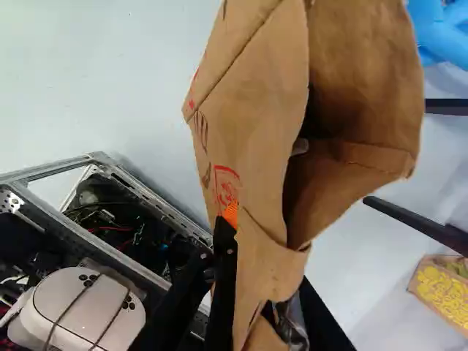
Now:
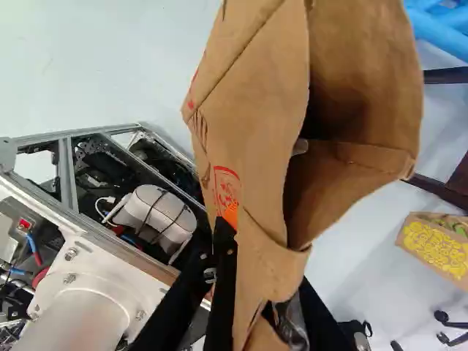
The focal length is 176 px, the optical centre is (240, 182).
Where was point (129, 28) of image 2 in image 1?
[84, 38]
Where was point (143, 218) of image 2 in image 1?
[44, 338]
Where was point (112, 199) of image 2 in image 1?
[25, 279]
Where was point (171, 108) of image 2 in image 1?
[138, 135]
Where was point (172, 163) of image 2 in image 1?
[134, 205]
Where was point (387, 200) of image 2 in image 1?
[398, 243]
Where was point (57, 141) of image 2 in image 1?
out of view
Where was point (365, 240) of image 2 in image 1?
[373, 288]
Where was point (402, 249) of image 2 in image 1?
[415, 297]
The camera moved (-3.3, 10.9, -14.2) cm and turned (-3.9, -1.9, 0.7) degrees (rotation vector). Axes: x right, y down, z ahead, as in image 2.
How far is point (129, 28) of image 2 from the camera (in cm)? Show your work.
Same point in image 1: (84, 38)
Lens distortion: too large to triangulate
Depth ≈ 59.6 cm
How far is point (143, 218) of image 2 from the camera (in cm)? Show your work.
Same point in image 1: (44, 338)
Lens distortion: too large to triangulate
Depth ≈ 36.6 cm
